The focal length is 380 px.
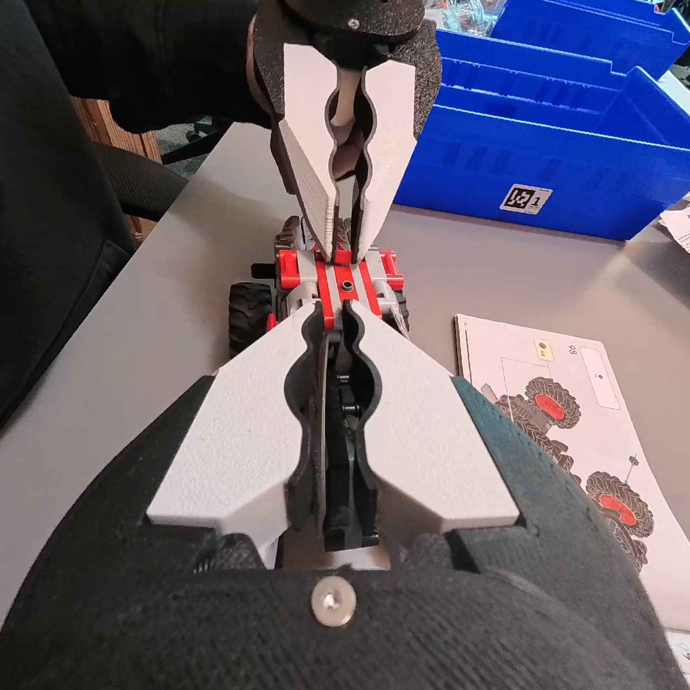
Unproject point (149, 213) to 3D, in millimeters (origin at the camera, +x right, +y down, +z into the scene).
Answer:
(-214, -143, 401)

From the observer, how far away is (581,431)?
271 millimetres

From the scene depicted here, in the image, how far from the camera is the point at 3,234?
20.4 centimetres

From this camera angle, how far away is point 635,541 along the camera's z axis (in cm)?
22.6

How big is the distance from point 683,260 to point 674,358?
16.0 centimetres

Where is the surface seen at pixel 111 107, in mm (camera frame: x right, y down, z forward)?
(-193, -197, 302)

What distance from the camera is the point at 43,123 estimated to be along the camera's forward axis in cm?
22.2

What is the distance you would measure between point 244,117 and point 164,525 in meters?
0.311

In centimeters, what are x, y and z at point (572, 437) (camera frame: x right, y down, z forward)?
(15.5, 6.3, 26.6)

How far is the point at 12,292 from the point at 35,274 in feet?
0.063

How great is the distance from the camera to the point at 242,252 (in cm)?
32.4

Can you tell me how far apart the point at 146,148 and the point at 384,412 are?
3.188ft

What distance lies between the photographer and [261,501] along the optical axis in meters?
0.066

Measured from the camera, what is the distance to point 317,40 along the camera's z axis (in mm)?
175

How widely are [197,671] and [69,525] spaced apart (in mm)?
34

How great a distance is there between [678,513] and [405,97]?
0.299 metres

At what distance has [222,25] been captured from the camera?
0.247m

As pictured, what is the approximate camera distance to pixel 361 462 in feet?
0.245
